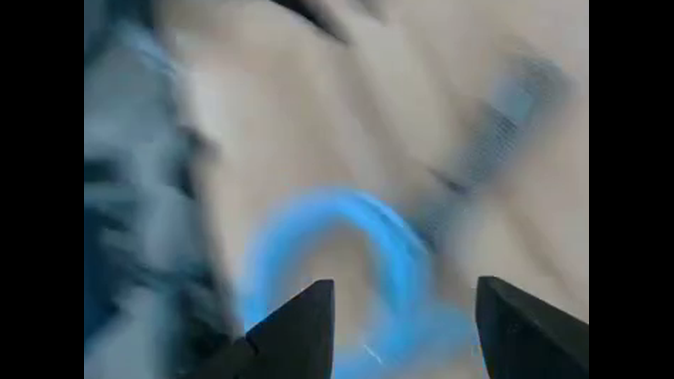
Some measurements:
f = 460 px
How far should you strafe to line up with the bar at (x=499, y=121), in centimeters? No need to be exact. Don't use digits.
Right by seven centimetres
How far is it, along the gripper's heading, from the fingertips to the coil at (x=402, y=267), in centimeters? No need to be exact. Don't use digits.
Fourteen centimetres
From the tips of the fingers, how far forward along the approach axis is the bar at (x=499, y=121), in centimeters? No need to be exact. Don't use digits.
Seventeen centimetres
